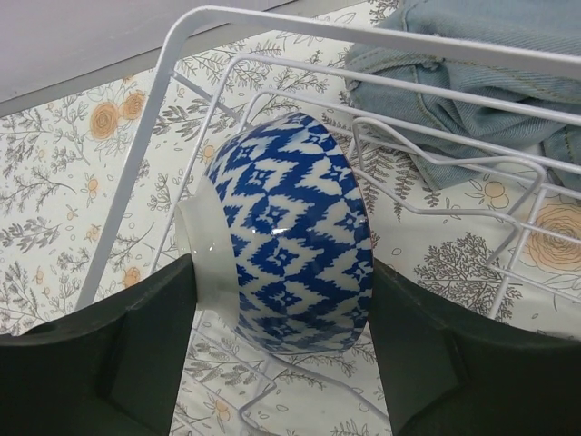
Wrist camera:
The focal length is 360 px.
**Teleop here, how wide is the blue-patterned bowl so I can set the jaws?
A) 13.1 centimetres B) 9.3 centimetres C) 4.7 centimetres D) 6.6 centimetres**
D) 6.6 centimetres

